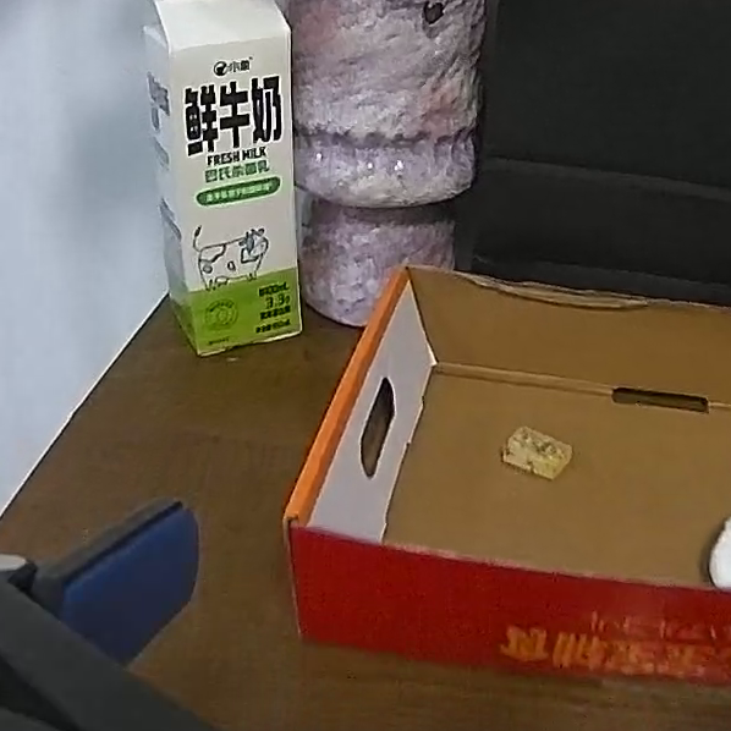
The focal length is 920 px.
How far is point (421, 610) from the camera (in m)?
0.344
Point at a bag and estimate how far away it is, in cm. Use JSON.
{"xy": [708, 43], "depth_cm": 49.7}
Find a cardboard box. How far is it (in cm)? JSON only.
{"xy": [693, 413], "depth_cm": 54.1}
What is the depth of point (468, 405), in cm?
53.2
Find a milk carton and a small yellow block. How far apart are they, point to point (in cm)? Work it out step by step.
Milk carton: at (219, 54), depth ≈ 47.8 cm
Small yellow block: at (531, 451), depth ≈ 48.1 cm
Gap across the image ≈ 27.6 cm
Depth gap = 48.1 − 47.8 = 0.3 cm
Distance = √(gap across the image² + depth gap²) = √(27.6² + 0.3²) = 27.6 cm
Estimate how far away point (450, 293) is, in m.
0.535
